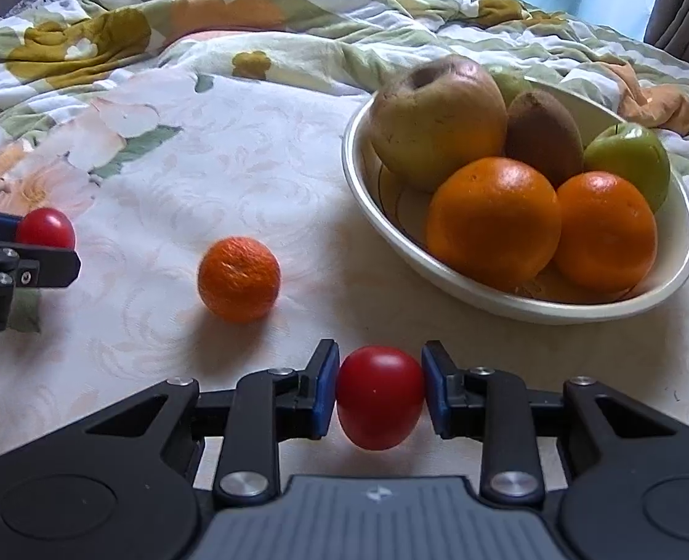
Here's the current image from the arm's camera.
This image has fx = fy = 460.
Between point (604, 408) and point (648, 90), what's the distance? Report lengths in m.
0.85 m
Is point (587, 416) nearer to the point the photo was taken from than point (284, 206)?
Yes
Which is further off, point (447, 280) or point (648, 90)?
Point (648, 90)
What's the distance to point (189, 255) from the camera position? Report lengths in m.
0.21 m
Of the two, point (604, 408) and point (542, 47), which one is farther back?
Point (542, 47)
